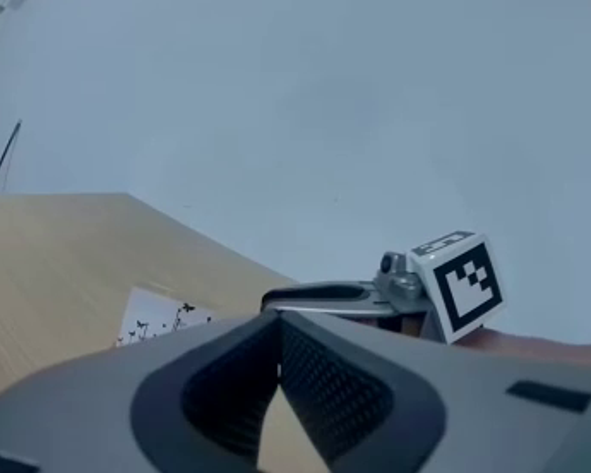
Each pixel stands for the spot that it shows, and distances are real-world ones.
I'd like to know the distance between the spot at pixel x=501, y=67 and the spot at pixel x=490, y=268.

0.700 metres

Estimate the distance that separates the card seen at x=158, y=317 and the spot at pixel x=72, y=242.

0.326 metres

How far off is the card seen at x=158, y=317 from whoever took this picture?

0.276 metres

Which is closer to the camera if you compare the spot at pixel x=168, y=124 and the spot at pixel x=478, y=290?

the spot at pixel x=478, y=290

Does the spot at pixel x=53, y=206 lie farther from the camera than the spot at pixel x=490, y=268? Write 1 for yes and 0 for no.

1

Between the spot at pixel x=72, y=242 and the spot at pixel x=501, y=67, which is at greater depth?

the spot at pixel x=501, y=67

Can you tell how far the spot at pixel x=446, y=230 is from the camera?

0.646 metres

